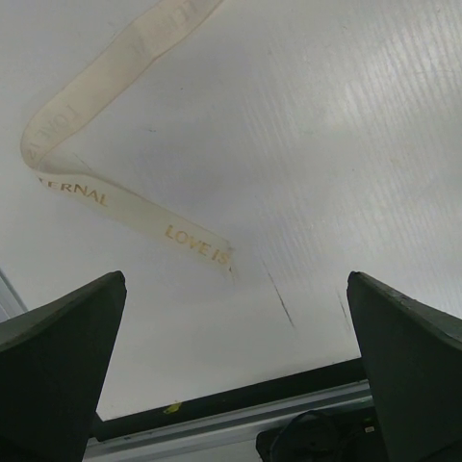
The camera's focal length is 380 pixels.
Operator: How far would my fingertips travel in a straight line to get to the cream ribbon?
Robot: I'd put it at 6.7 inches.
